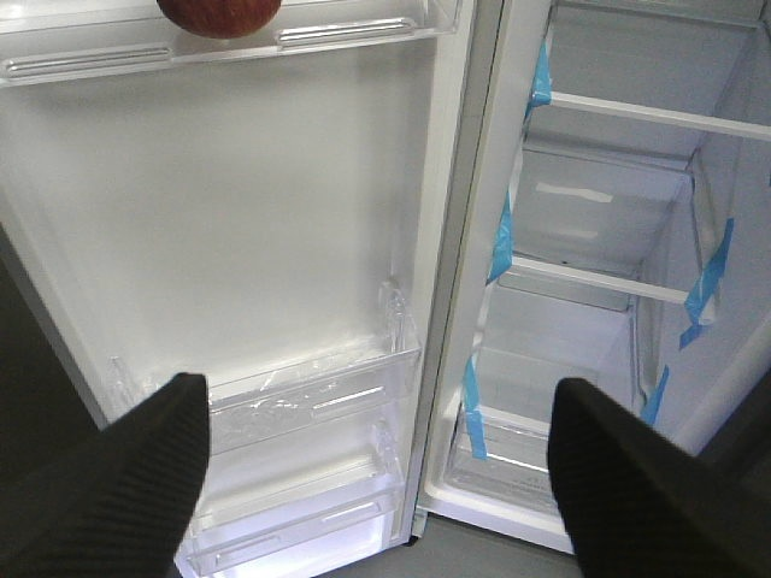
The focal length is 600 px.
Input: If the gripper moved sideways into the apple, which side of the gripper, left or right, would trail behind the contact, as the camera sees it? Answer in JSON.
Output: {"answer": "right"}
Input: Which side should I shove the apple from, right or left, so it slides out of the frame across the closer side edge? Answer in JSON.
Output: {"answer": "right"}
